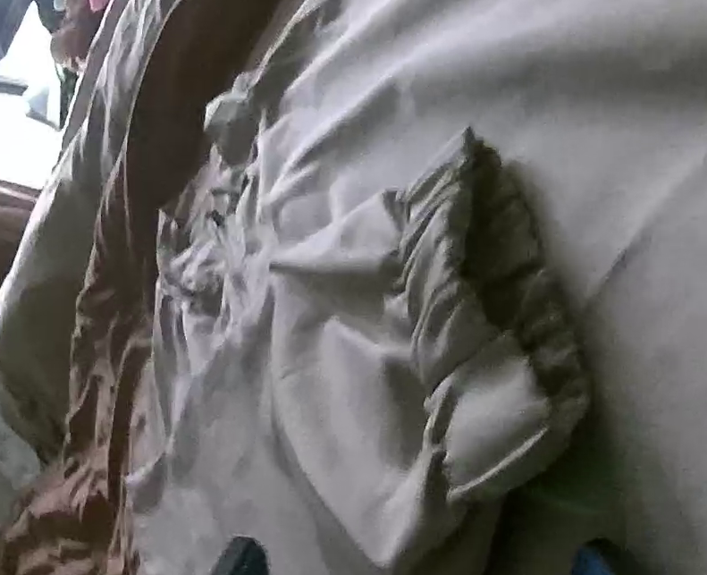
**Question:** Is the spot at column 420, row 534 or is the spot at column 128, row 280 the farther one from the camera?
**Answer:** the spot at column 128, row 280

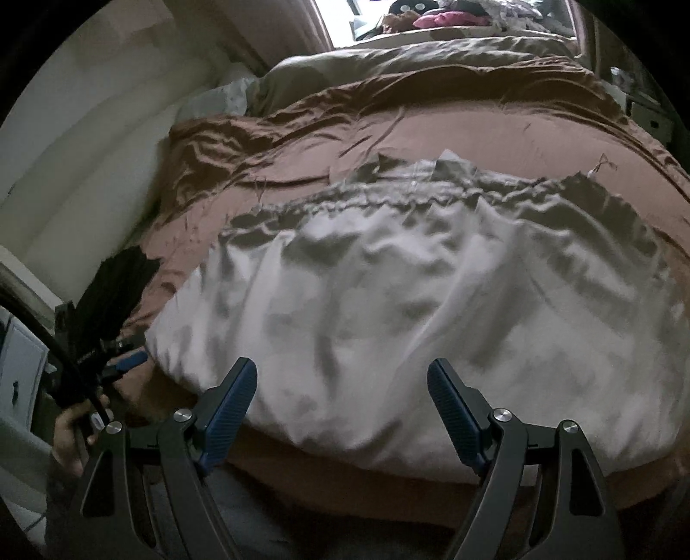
**Question:** Is the spot at column 176, row 149 or is the spot at column 164, row 382 the farther one from the camera?
**Answer:** the spot at column 176, row 149

